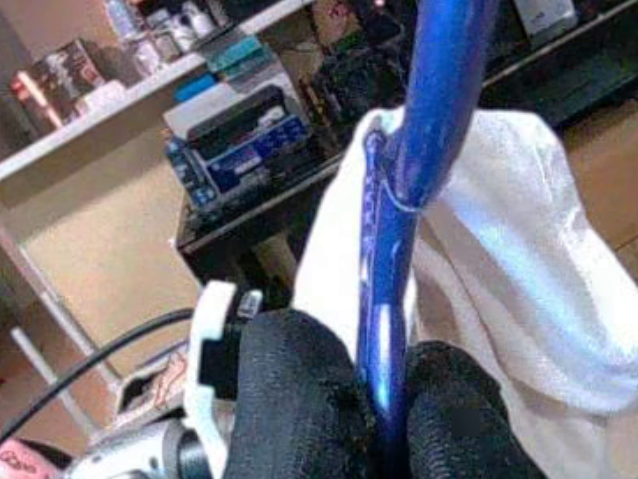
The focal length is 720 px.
pixel (326,330) distance from lens ... 3.5 in
depth of pixel (200,270) ... 56.1 in
camera distance difference pixel (203,363) vs pixel (575,201) ... 3.9 in
distance between pixel (429,11) and pixel (203,363) ... 10.4 in
viewer distance to pixel (208,405) ... 12.5 in
camera depth of pixel (429,11) ... 2.7 in
range pixel (208,405) to pixel (326,330) ... 9.6 in
